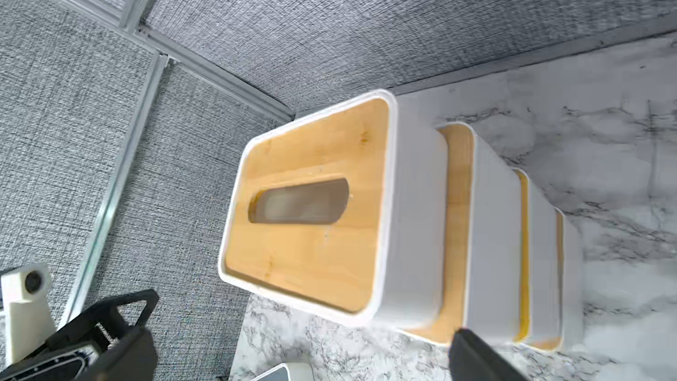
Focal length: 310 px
Ignoring sideways offset, the bamboo-lidded tissue box at column 334, row 233 is ahead of the fingertips along the approach axis by 0.083 m.
To line up with the bamboo-lidded tissue box at column 334, row 233, the gripper must shift right.
